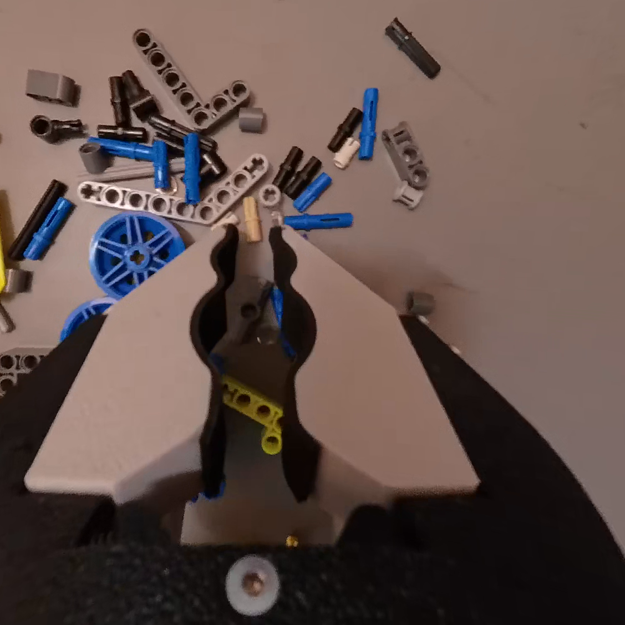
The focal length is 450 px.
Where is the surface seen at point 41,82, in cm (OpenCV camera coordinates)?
(-9.0, -7.7, 13.2)

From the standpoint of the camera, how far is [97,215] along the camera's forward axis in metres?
0.15

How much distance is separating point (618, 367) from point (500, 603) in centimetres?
15.9

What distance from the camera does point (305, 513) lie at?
0.564ft

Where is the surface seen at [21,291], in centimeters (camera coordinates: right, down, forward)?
(-10.0, -0.8, 14.2)

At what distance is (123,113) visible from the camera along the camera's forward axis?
140 mm

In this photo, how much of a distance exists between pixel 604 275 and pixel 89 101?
0.645 feet

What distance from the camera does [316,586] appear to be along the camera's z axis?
5.3cm

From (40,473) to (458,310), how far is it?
0.477 ft

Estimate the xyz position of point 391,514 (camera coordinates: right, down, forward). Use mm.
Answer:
(10, 28, 67)

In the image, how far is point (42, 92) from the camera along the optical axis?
5.22 inches

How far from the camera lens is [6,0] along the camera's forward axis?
0.13 m

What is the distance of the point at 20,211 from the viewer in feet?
0.47

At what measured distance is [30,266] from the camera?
0.477 ft

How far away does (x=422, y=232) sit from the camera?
0.547ft
